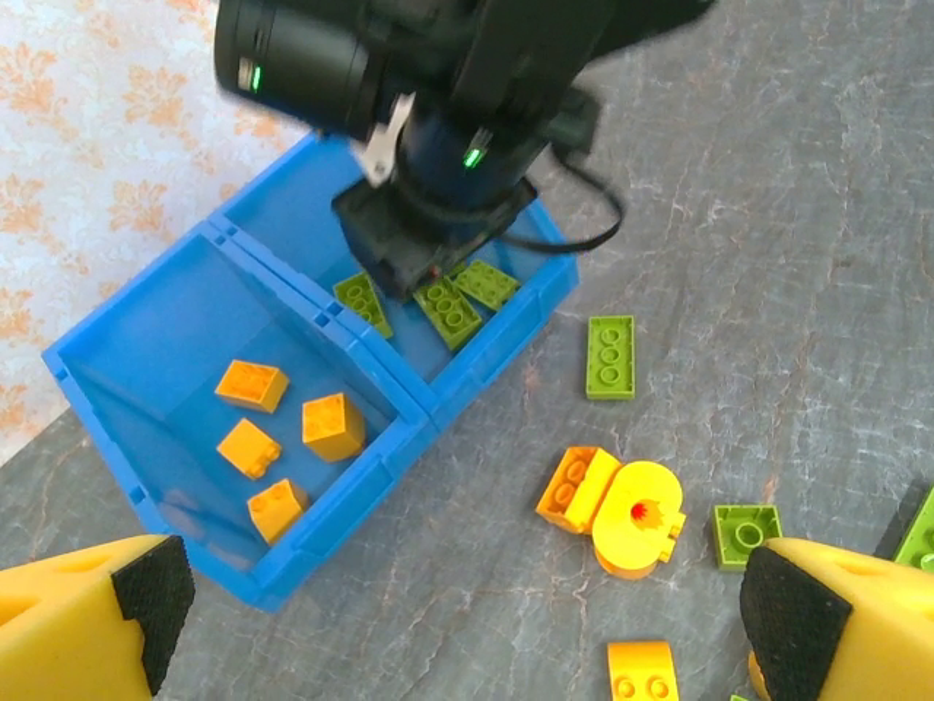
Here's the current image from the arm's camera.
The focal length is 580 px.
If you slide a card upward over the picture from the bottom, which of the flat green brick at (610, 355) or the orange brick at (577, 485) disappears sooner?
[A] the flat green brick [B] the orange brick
B

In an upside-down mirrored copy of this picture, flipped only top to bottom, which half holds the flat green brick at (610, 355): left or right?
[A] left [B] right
B

